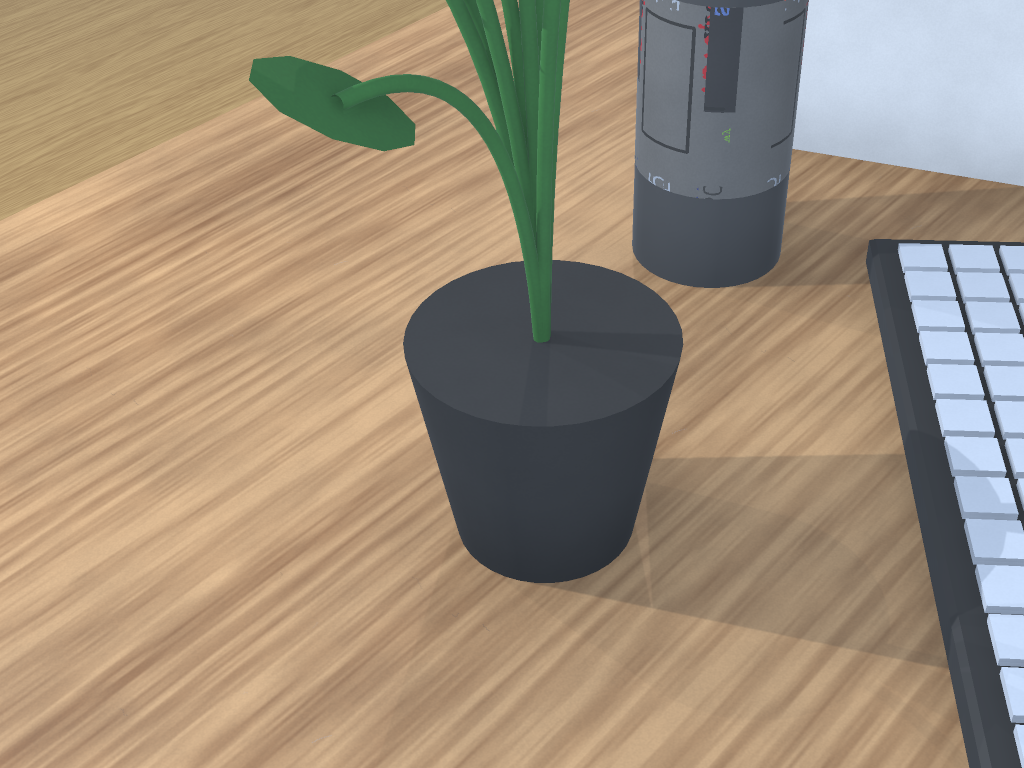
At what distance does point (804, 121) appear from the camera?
2.037 ft

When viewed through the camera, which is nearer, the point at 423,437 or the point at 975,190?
the point at 423,437

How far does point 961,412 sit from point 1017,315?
0.221 ft

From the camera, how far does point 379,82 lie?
304 millimetres

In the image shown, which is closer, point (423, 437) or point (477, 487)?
point (477, 487)

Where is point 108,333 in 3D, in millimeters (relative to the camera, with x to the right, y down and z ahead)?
(-154, -19, 533)

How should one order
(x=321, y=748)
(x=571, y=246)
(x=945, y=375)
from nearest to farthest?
(x=321, y=748), (x=945, y=375), (x=571, y=246)

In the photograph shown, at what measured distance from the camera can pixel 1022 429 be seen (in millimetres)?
450

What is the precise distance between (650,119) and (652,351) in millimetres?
151

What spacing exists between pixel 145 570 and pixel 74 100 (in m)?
1.989

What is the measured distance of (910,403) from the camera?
1.530 ft

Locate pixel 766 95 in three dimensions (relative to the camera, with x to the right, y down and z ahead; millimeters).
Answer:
(91, -103, 499)

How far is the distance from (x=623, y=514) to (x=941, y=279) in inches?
7.03

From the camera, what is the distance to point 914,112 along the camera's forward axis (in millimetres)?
599

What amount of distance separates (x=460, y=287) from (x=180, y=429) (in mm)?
127

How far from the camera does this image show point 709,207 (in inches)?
20.64

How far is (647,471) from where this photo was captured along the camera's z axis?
1.367 ft

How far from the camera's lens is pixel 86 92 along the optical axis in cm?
228.3

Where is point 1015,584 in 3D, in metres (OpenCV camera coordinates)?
(0.143, 0.057, 0.397)

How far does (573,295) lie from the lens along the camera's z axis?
16.47 inches

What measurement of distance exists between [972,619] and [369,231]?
300 millimetres

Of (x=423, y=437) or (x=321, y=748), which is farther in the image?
(x=423, y=437)

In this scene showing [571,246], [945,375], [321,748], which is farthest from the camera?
[571,246]
